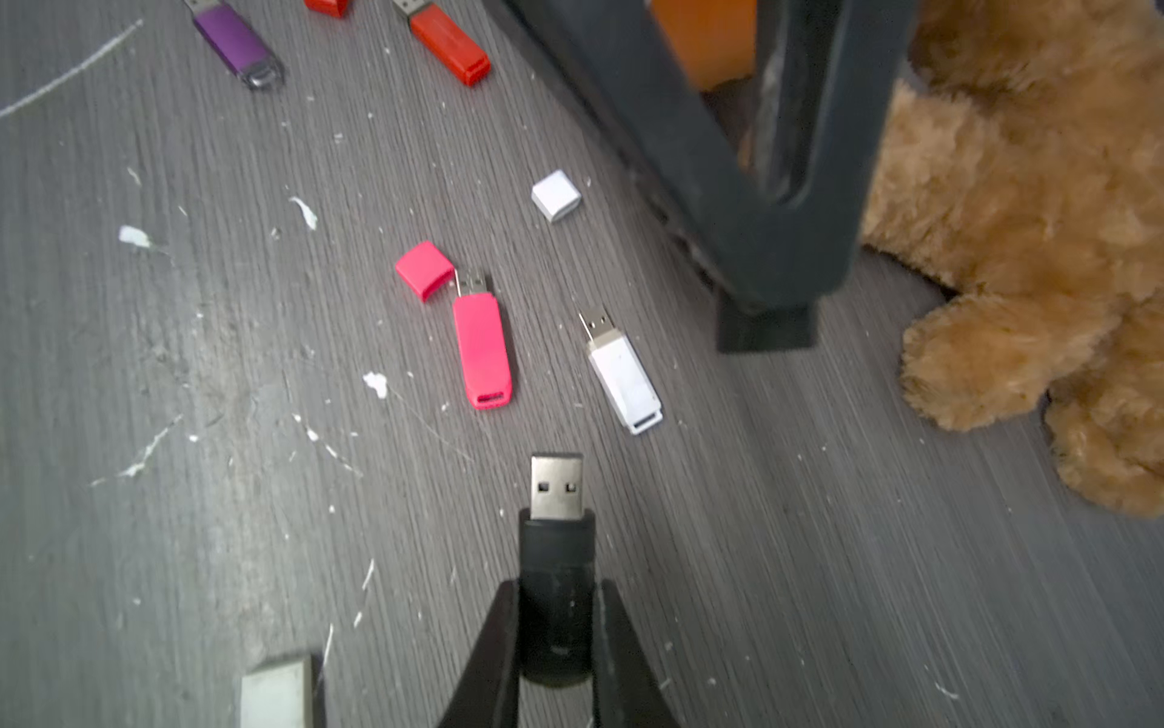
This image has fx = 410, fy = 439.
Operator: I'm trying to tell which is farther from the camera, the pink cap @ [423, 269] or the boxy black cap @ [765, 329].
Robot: The more distant is the pink cap.
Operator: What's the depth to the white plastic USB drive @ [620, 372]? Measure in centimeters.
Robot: That's 17.2 centimeters.
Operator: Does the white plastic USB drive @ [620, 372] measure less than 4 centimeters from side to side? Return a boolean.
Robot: true
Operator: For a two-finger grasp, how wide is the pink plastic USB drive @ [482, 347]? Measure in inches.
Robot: My estimate is 0.7 inches.
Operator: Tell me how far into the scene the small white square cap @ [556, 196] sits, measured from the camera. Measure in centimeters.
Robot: About 18.9 centimeters from the camera.
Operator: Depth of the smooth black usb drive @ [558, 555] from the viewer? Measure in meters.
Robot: About 0.086 meters.
